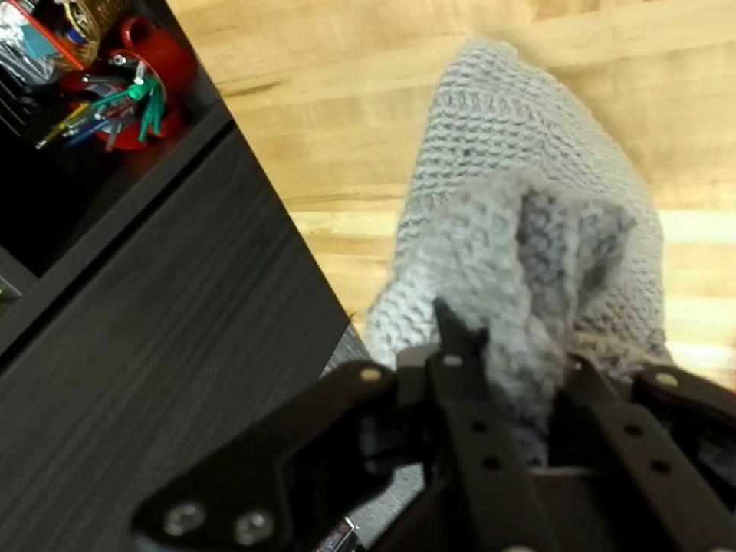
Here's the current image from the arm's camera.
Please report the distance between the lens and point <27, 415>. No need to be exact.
60 cm from the camera.
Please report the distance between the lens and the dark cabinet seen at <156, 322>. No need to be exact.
72 cm from the camera.
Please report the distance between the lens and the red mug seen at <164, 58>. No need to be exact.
72 cm from the camera.
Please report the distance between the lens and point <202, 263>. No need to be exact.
78 cm from the camera.
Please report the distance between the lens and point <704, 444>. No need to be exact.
11 cm from the camera.
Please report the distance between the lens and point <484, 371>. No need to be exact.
12 cm from the camera.
